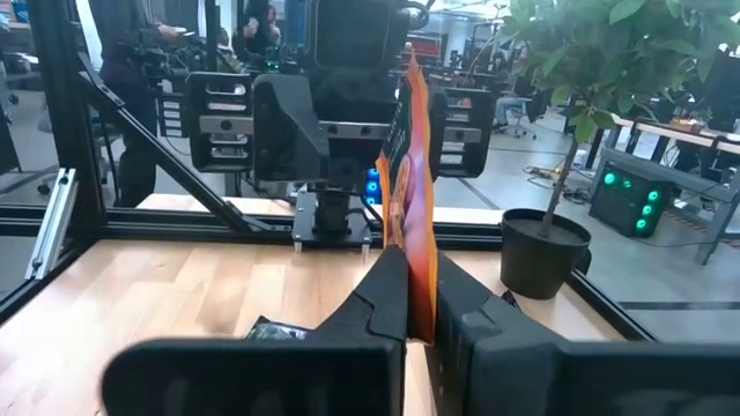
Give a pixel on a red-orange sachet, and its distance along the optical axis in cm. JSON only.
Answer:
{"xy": [412, 198], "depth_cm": 10.3}

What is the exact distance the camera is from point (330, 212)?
598 millimetres

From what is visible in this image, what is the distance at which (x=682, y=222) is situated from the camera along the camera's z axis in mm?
3265

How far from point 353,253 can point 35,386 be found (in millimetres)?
393

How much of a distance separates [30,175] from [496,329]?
357.7 centimetres

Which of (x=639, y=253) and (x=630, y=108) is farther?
(x=639, y=253)

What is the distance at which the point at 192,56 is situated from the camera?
161.6 centimetres

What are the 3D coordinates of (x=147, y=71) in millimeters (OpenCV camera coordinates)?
(-949, -579, 1601)

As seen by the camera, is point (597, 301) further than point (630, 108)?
Yes

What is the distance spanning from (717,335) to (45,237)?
2556mm

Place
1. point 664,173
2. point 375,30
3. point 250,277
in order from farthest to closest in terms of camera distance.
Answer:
1. point 664,173
2. point 250,277
3. point 375,30

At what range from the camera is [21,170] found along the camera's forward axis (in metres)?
2.694

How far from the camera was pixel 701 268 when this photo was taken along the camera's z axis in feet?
8.104

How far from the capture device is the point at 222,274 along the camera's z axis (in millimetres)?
509

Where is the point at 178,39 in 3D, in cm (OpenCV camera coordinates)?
(-81.2, -71.0, 159.6)

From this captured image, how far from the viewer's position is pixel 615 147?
3558 millimetres

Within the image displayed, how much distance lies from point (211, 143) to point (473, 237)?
0.532m

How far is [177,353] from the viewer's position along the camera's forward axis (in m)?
0.035
